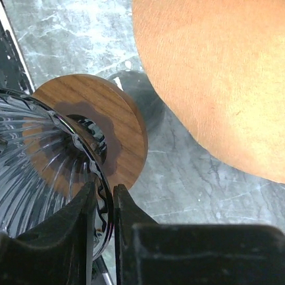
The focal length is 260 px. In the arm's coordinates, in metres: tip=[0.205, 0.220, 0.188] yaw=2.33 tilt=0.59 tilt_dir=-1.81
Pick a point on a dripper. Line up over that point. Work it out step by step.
Dripper: at (26, 164)
Going straight down, the gripper lands at: (129, 162)
Offset right in the image: about -0.071 m
Offset up in the image: about -0.004 m
Image right, in the arm's axes = (cos(yaw), sin(yaw)) = (cos(2.33), sin(2.33)) = (-0.688, 0.725)
Image up, in the arm's axes = (-sin(yaw), cos(yaw)) = (-0.725, -0.688)
Move = offset right * image right + offset up * image up = -0.071 * (-0.688, 0.725) + (-0.004) * (-0.725, -0.688) = (0.052, -0.049) m
Target = tip + move = (0.205, 0.220) + (0.052, -0.049) = (0.257, 0.171) m
Length of the move = sqrt(0.052^2 + (-0.049)^2) = 0.071 m
Lined up before the move (within 0.02 m)? 0.071 >= 0.02, so no
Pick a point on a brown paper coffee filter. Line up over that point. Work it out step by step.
Brown paper coffee filter: at (230, 79)
Going straight down, the gripper lands at: (129, 162)
Offset right in the image: about 0.054 m
Offset up in the image: about 0.064 m
Image right, in the arm's axes = (cos(yaw), sin(yaw)) = (cos(2.33), sin(2.33)) = (-0.688, 0.725)
Image up, in the arm's axes = (-sin(yaw), cos(yaw)) = (-0.725, -0.688)
Move = offset right * image right + offset up * image up = 0.054 * (-0.688, 0.725) + 0.064 * (-0.725, -0.688) = (-0.084, -0.005) m
Target = tip + move = (0.205, 0.220) + (-0.084, -0.005) = (0.121, 0.215) m
Length of the move = sqrt((-0.084)^2 + (-0.005)^2) = 0.084 m
Lined up before the move (within 0.02 m)? 0.084 >= 0.02, so no
